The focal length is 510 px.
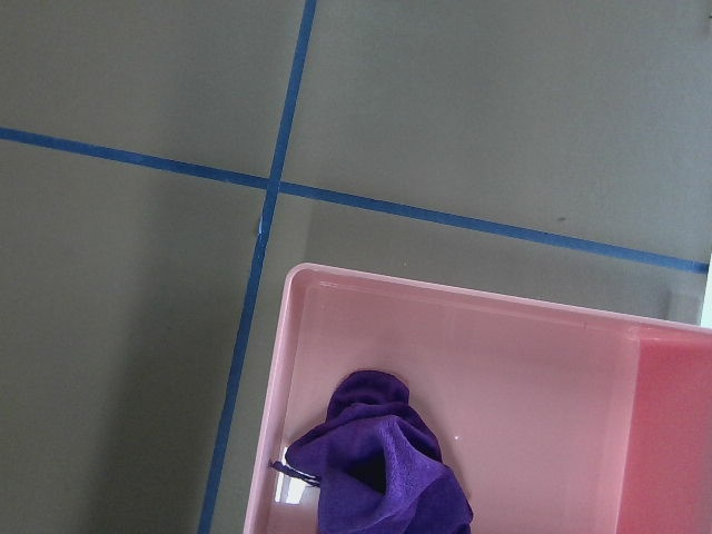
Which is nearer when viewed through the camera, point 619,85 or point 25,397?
point 25,397

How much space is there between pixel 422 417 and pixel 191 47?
15.05 inches

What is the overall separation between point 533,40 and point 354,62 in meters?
0.166

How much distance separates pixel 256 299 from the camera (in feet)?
1.461

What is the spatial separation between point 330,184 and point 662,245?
0.304 metres

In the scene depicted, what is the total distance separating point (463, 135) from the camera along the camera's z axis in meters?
0.462

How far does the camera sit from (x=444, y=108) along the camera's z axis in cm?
46.2

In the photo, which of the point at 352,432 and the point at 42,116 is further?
the point at 42,116

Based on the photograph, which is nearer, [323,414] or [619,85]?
[323,414]

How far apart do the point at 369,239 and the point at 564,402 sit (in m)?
0.221

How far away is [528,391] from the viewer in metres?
0.447

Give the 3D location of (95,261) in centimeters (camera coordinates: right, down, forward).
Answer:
(-22.4, -0.3, 44.0)

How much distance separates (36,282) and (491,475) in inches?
16.61

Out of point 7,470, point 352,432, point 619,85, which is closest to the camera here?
point 352,432

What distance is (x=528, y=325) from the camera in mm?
451

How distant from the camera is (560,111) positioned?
467mm

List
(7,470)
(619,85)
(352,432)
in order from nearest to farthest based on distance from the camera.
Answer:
(352,432)
(7,470)
(619,85)

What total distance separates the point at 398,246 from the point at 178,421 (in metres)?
0.240

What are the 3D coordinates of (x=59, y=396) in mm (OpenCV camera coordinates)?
(-250, 110, 431)

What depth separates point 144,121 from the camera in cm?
44.9

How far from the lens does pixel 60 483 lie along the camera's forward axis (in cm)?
42.7

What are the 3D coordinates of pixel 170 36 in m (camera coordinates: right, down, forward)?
(-0.165, -0.203, 0.454)

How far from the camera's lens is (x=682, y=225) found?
1.529 ft
